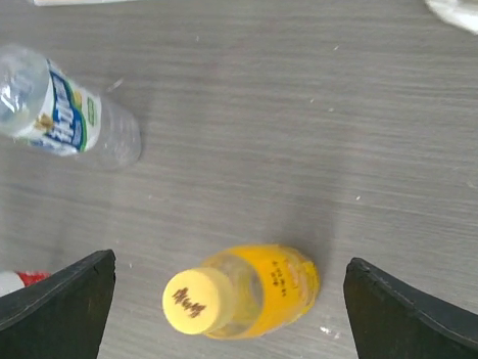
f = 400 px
If someone named the wrong side of the yellow bottle at <247, 292> for the blue-labelled bottle at <27, 102> from the camera's view, which side would the error say: left or right?
Answer:
right
Which direction, left or right, is a sideways-moving arm going if it passes over the blue-labelled bottle at <27, 102> before the yellow bottle at <247, 292>?
Answer:
right
Of the statements the yellow bottle at <247, 292> is nearer or the blue-labelled bottle at <27, 102> is nearer, regarding closeness to the lens, which one holds?
Answer:
the yellow bottle is nearer
If someone said the yellow bottle at <247, 292> is nearer the camera than the blue-labelled bottle at <27, 102>, would they be right or wrong?
Answer:
right
